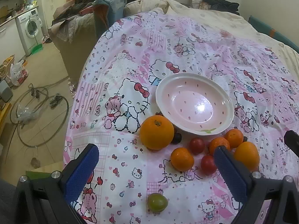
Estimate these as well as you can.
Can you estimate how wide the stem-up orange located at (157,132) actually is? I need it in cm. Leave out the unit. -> 6.2
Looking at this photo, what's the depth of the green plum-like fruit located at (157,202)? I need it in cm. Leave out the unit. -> 15.8
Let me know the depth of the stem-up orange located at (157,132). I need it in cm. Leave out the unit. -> 22.1
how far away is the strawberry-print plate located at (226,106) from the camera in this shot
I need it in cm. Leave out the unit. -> 32.2
